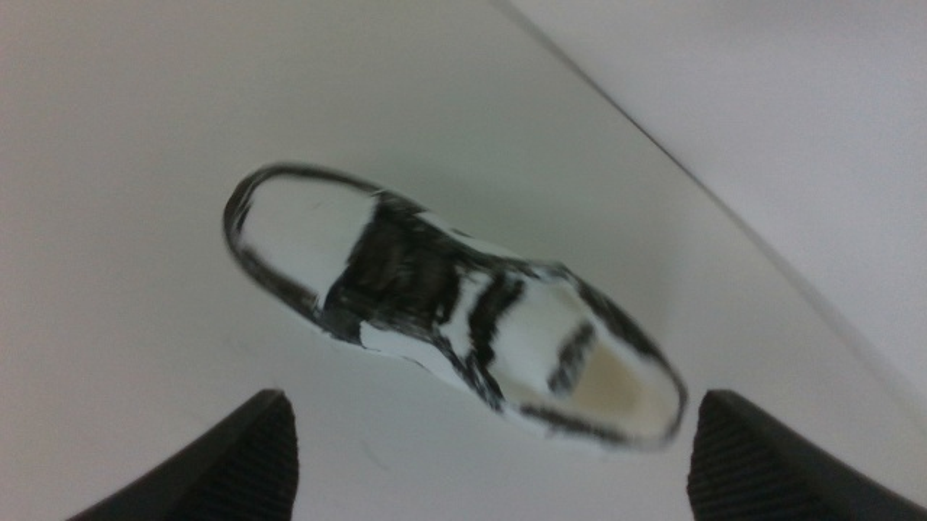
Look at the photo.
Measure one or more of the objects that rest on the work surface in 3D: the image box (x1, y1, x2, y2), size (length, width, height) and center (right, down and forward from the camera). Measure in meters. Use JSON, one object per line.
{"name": "black and white shoe", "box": [225, 165, 687, 449], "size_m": [0.154, 0.047, 0.071], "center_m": [-0.007, 0.015, 0.213]}

